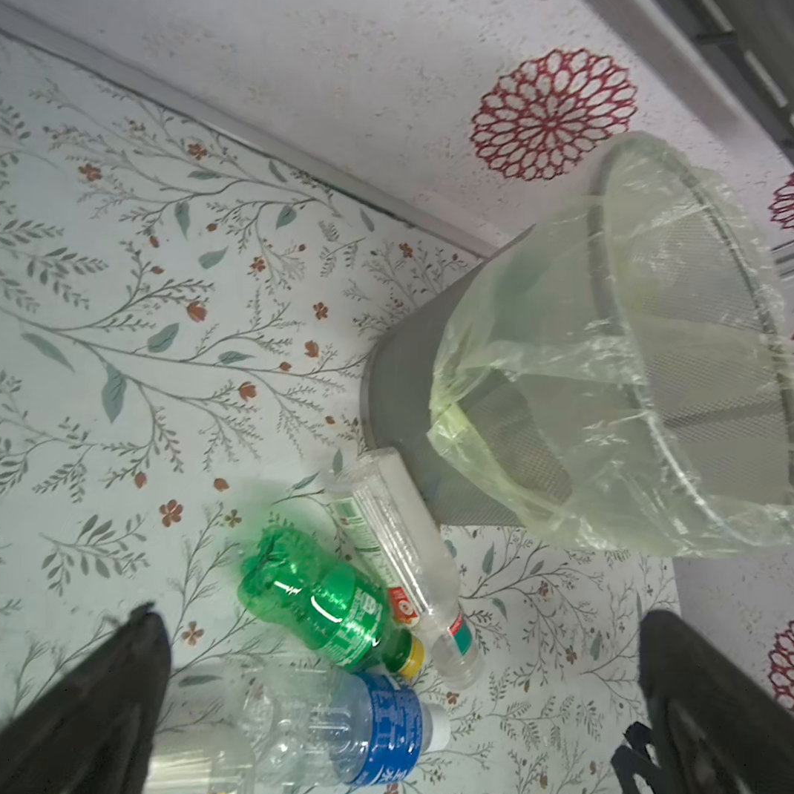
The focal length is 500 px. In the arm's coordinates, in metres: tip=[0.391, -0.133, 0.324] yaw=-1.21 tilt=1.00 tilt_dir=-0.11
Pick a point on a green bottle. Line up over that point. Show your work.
Green bottle: pixel (317, 608)
Spot straight below the gripper: (124, 592)
Offset right in the image ≈ 0.115 m
Offset up in the image ≈ -0.011 m
Image right, in the arm's axes = (cos(yaw), sin(yaw)) = (cos(-1.21), sin(-1.21)) = (0.353, -0.936)
Image up, in the arm's axes = (-sin(yaw), cos(yaw)) = (0.936, 0.353)
Move = offset right × image right + offset up × image up = 0.115 × (0.353, -0.936) + (-0.011) × (0.936, 0.353) = (0.030, -0.112) m
Target = tip + move = (0.391, -0.133) + (0.030, -0.112) = (0.421, -0.245) m
Distance to move = √(0.030² + (-0.112)²) = 0.116 m
Lined up before moving (within 0.02 m)? 0.116 ≥ 0.02, so no
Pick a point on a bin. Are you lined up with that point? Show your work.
Bin: pixel (402, 384)
Spot straight below the gripper: (124, 592)
Offset right in the image ≈ 0.179 m
Offset up in the image ≈ 0.154 m
Image right, in the arm's axes = (cos(yaw), sin(yaw)) = (cos(-1.21), sin(-1.21)) = (0.353, -0.936)
Image up, in the arm's axes = (-sin(yaw), cos(yaw)) = (0.936, 0.353)
Move = offset right × image right + offset up × image up = 0.179 × (0.353, -0.936) + 0.154 × (0.936, 0.353) = (0.207, -0.113) m
Target = tip + move = (0.391, -0.133) + (0.207, -0.113) = (0.598, -0.246) m
Distance to move = √(0.207² + (-0.113)²) = 0.236 m
Lined up (within 0.02 m)? 0.236 ≥ 0.02, so no
